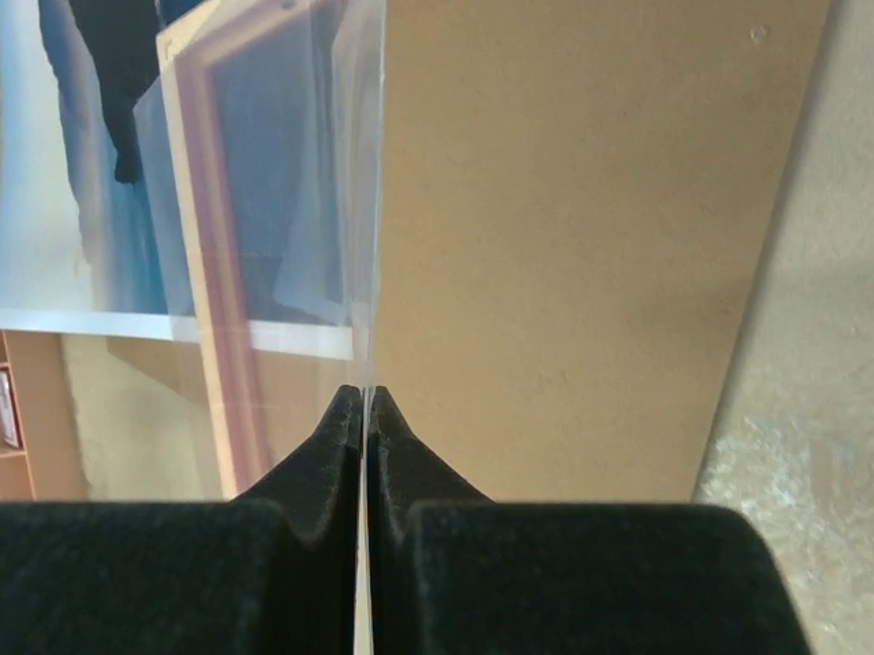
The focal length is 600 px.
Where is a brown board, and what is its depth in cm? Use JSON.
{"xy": [594, 116], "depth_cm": 19.3}
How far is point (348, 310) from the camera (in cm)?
27.2
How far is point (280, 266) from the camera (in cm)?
30.7
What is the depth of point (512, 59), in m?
0.207
